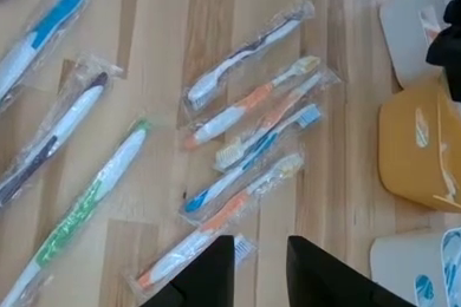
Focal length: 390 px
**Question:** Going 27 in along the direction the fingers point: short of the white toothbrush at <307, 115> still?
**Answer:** no

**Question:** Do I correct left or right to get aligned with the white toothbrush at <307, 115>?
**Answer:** That's right.

